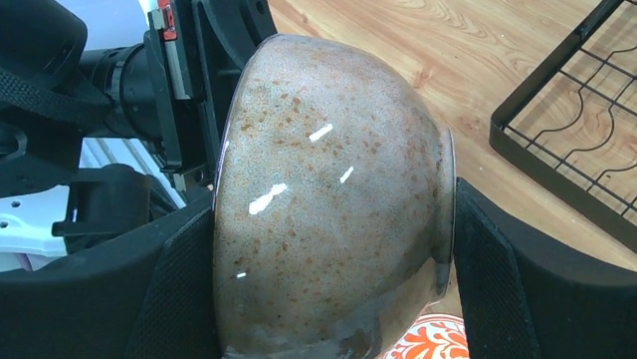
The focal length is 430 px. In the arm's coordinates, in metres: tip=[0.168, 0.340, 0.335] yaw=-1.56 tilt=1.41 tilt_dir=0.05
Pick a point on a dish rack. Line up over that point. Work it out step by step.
Dish rack: pixel (616, 137)
Spot straight below the gripper: (348, 185)
Error right in the picture ~ 0.203 m
Error up in the picture ~ 0.165 m
Picture right, in the arm's axes = (cos(yaw), sin(yaw)) = (cos(-1.56), sin(-1.56)) = (0.011, -1.000)
Picture up, in the arm's axes = (-sin(yaw), cos(yaw)) = (1.000, 0.011)
Move = error right * picture right + error up * picture up = 0.203 * (0.011, -1.000) + 0.165 * (1.000, 0.011) = (0.167, -0.201) m
Target = tip + move = (0.168, 0.340) + (0.167, -0.201) = (0.335, 0.139) m
Distance to move = sqrt(0.167**2 + (-0.201)**2) = 0.261 m
Already lined up (within 0.02 m)? 0.261 >= 0.02, so no
